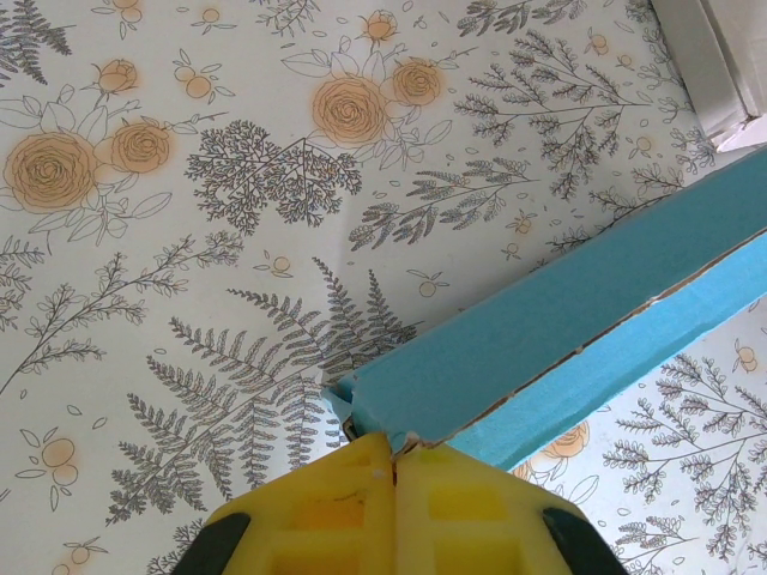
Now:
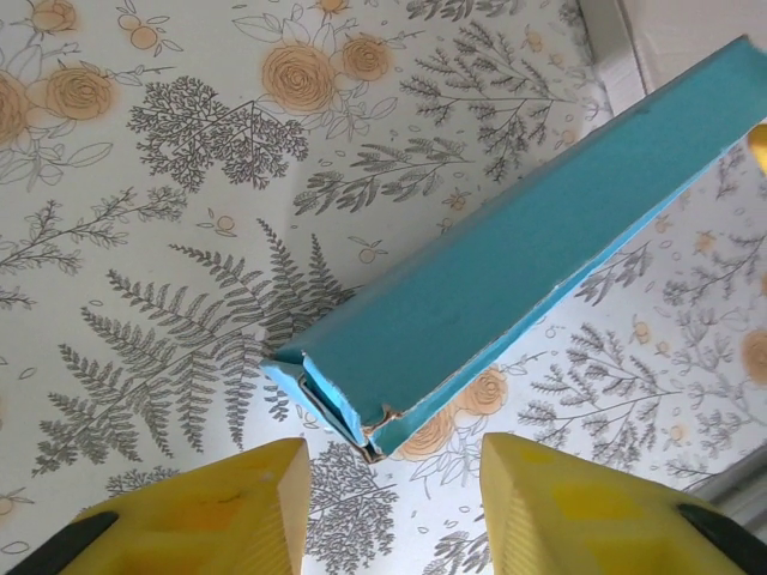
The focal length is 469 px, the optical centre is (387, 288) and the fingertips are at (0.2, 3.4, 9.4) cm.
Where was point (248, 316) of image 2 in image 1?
[307, 359]
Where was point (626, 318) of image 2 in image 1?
[726, 342]
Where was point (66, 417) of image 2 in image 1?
[135, 466]
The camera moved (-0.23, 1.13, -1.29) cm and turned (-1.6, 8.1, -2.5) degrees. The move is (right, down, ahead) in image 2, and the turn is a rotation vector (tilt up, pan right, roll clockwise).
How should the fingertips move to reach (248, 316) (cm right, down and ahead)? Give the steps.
In image 1: (307, 359)
Lens distortion: small
With the camera's turn undone = (307, 359) rotated by (1.6, -8.1, 2.5) degrees = (234, 343)
Parallax in y = 343 - 316 = 27 px
Pixels from centre = 343 - 288 = 55 px
Depth = (focal length * move down - pixels from centre * move ahead) / parallax = (469 * 1.13 - 55 * (-1.29)) / 27 = (529.97 - (-70.95)) / 27 = 600.92 / 27 = 22.3 cm
Right of the camera = (x - centre x) * depth / focal length = (248 - 387) * 22.3 / 469 = -6.6 cm
Down from the camera = (y - centre y) * depth / focal length = (316 - 288) * 22.3 / 469 = 1.3 cm
Offset = (right, down, depth) - fingertips = (-6.6, 1.3, 22.3) - (0.2, 3.4, 9.4) = (-6.8, -2.1, 12.9) cm
Would closing now pinch that exact spot? no
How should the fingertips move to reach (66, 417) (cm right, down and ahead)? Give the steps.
In image 1: (135, 466)
Lens distortion: small
With the camera's turn undone = (135, 466) rotated by (1.6, -8.1, 2.5) degrees = (37, 454)
Parallax in y = 454 - 417 = 37 px
Pixels from centre = 454 - 288 = 166 px
Depth = (focal length * move down - pixels from centre * move ahead) / parallax = (469 * 1.13 - 166 * (-1.29)) / 37 = (529.97 - (-214.14)) / 37 = 744.11 / 37 = 20.1 cm
Right of the camera ≈ -14.0 cm
Down from the camera ≈ 5.6 cm
Offset = (right, down, depth) - fingertips = (-14.0, 5.6, 20.1) - (0.2, 3.4, 9.4) = (-14.2, 2.2, 10.7) cm
Would closing now pinch that exact spot? no
